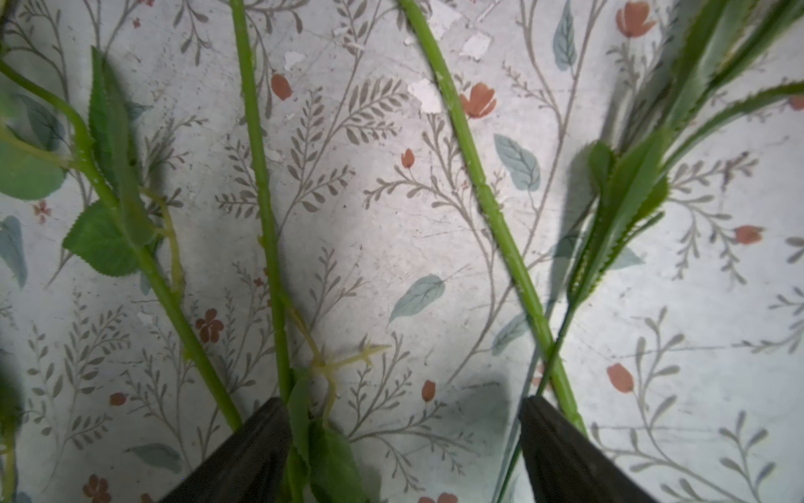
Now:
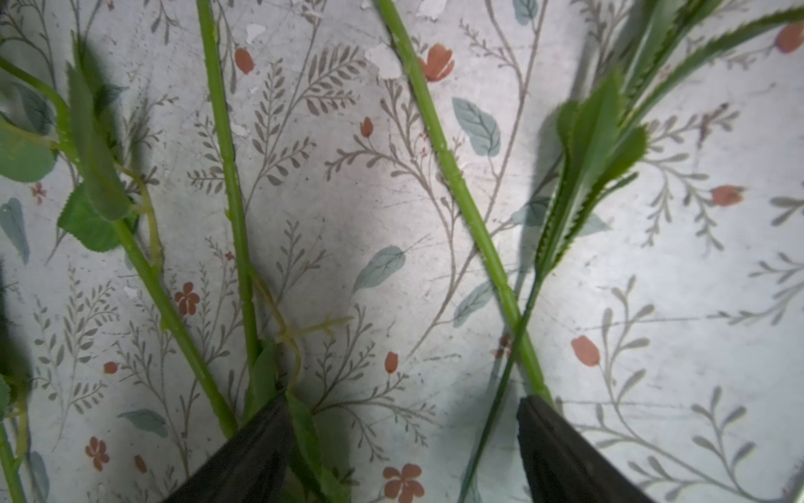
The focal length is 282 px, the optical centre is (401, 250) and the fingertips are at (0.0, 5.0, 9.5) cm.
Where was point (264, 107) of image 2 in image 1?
[301, 133]
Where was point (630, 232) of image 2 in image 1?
[661, 266]
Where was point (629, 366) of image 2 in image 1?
[661, 392]
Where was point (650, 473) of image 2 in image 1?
[681, 495]
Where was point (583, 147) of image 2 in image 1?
[623, 190]
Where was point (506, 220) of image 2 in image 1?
[545, 252]
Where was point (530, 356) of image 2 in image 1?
[562, 381]
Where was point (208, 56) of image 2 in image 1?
[244, 80]
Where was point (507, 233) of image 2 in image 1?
[545, 265]
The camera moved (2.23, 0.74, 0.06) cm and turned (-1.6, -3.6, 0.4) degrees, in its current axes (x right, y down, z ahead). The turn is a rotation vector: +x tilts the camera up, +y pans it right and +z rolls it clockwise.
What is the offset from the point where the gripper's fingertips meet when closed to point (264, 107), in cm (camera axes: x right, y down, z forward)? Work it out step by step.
Same point in image 1: (301, 133)
Lens distortion: small
Without the rotation = (301, 133) rotated by (1.6, 3.6, -0.4) degrees = (319, 127)
Shift in x = 319 − 264 = 55 px
Pixels from centre = 319 − 401 = -82 px
Depth = (focal length × move right − pixels from centre × move ahead) ÷ shift = (282 × 2.23 − (-82) × 0.06) ÷ 55 = (628.86 − (-4.92)) ÷ 55 = 633.78 ÷ 55 = 11.5 cm
Right of the camera ≈ -5.6 cm
Down from the camera ≈ -5.5 cm
From the fingertips = (right, down, depth) − fingertips = (-5.6, -5.5, 11.5) − (0.0, 5.0, 9.5) = (-5.6, -10.5, 2.0) cm
Between the fingers? no
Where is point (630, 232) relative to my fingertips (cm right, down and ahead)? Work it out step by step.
Same point in image 1: (661, 266)
Lens distortion: small
Without the rotation = (661, 266) rotated by (1.6, 3.6, -0.4) degrees = (696, 257)
Shift in x = 696 − 630 = 66 px
Pixels from centre = 696 − 401 = 295 px
Depth = (focal length × move right − pixels from centre × move ahead) ÷ shift = (282 × 2.23 − 295 × 0.06) ÷ 66 = (628.86 − 17.7) ÷ 66 = 611.16 ÷ 66 = 9.3 cm
Right of the camera = (x − centre x) × depth ÷ focal length = (630 − 401) × 9.3 ÷ 282 = 7.6 cm
Down from the camera = (y − centre y) × depth ÷ focal length = (232 − 250) × 9.3 ÷ 282 = -0.6 cm
From the fingertips = (right, down, depth) − fingertips = (7.6, -0.6, 9.3) − (0.0, 5.0, 9.5) = (7.6, -5.6, -0.2) cm
Between the fingers? no
